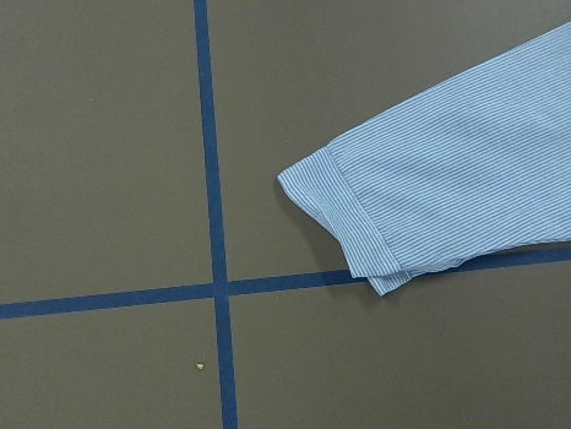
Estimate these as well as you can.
- Report the depth value at the spot at pixel x=267, y=163. Measure in cm.
= 42.5
- Distance of the spot at pixel x=41, y=101 from the lens, in cm?
= 43.1
- Would you say the spot at pixel x=129, y=155 lies more than 80 cm from where the camera is? Return a boolean.
= false
- Check: the spot at pixel x=387, y=341 nearer than 95 cm to camera? Return a boolean.
= true
- Give me the direct distance from the spot at pixel x=129, y=155 to the spot at pixel x=415, y=304. Measure in cm.
= 23.6
- Quick check: how far is the spot at pixel x=371, y=39 from the spot at pixel x=387, y=341, in cm?
= 23.2
- is the spot at pixel x=371, y=39 further away than 20 cm from cam
Return a boolean.
= true
